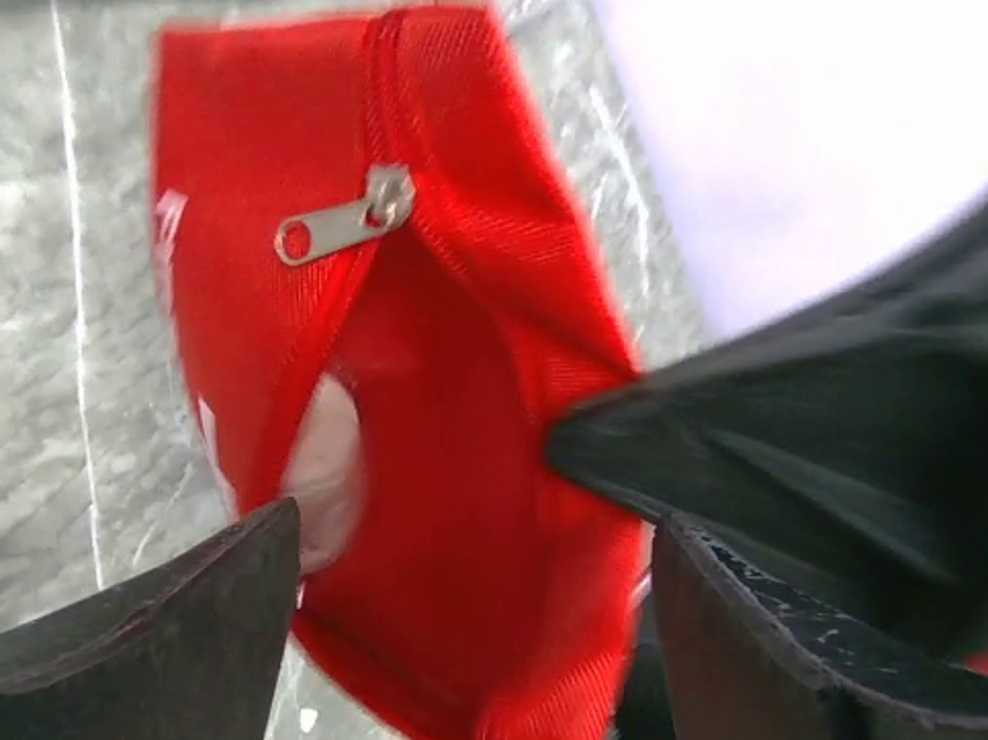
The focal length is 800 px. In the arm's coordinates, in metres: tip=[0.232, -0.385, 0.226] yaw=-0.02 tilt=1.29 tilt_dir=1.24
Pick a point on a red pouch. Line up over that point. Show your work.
Red pouch: at (471, 616)
Spot straight below the gripper: (345, 542)
Error right in the picture: about 0.026 m
Error up in the picture: about -0.015 m
Picture right, in the arm's axes = (cos(yaw), sin(yaw)) = (cos(-0.02), sin(-0.02)) = (1.000, -0.020)
Picture up, in the arm's axes = (-sin(yaw), cos(yaw)) = (0.020, 1.000)
Move = error right * picture right + error up * picture up = 0.026 * (1.000, -0.020) + (-0.015) * (0.020, 1.000) = (0.026, -0.016) m
Target = tip + move = (0.232, -0.385) + (0.026, -0.016) = (0.258, -0.401) m
Distance to move = sqrt(0.026^2 + (-0.016)^2) = 0.031 m
Lined up before the move (within 0.02 m)? 0.031 >= 0.02, so no
